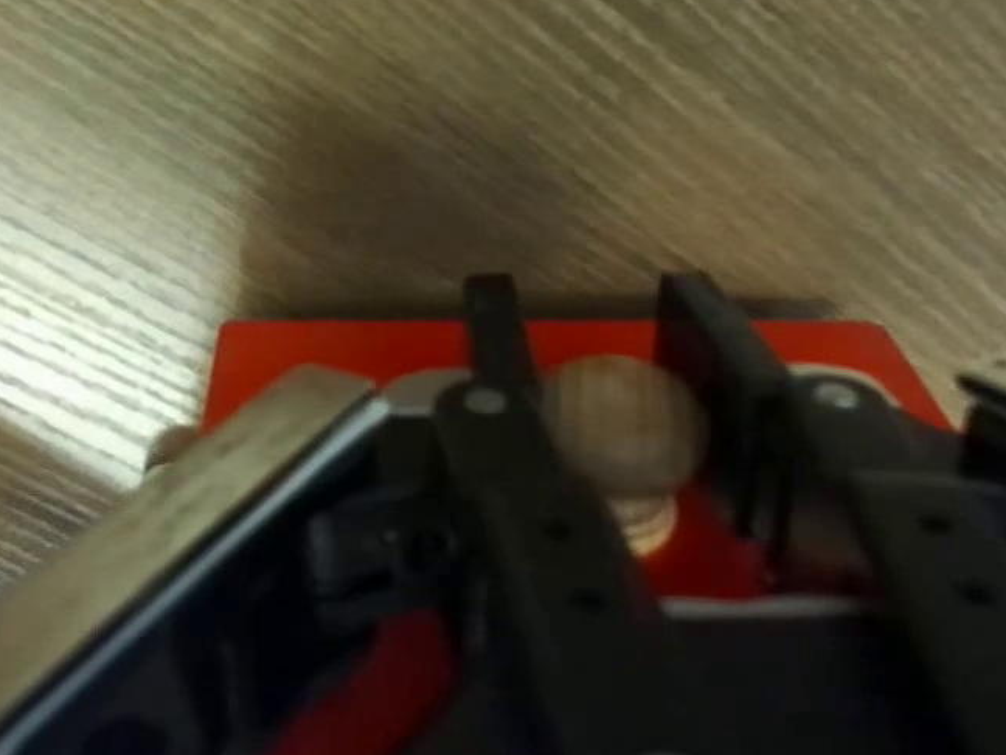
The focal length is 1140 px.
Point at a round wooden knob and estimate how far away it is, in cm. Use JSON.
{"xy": [623, 426], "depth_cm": 14.5}
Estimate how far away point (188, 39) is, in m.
0.182
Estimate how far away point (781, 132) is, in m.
0.191
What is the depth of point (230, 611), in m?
0.096
